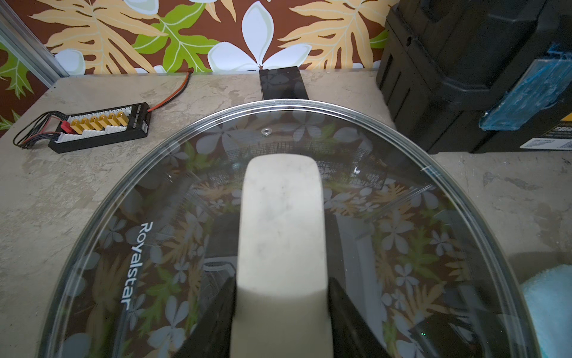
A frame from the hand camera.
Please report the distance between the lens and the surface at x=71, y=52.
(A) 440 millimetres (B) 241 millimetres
(A)
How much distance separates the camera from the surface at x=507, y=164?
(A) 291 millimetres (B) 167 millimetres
(A)
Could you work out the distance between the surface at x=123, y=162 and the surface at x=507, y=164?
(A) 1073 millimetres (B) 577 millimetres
(B)
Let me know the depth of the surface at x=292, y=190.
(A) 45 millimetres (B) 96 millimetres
(B)
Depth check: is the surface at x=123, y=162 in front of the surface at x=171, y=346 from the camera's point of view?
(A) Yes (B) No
(B)
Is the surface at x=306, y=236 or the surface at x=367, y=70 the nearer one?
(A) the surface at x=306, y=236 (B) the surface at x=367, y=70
(A)
